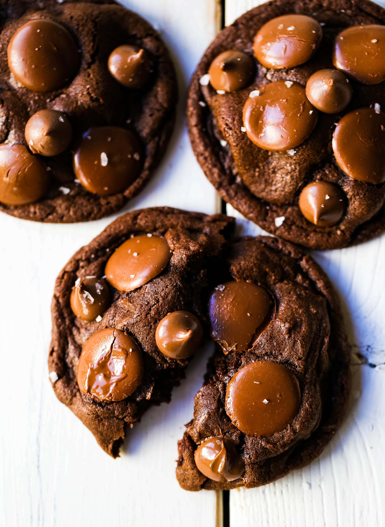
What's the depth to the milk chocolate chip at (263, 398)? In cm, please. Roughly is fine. 16
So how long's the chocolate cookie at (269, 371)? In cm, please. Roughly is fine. 8
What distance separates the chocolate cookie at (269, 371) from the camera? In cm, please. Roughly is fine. 17
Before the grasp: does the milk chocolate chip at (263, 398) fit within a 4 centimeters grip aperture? yes
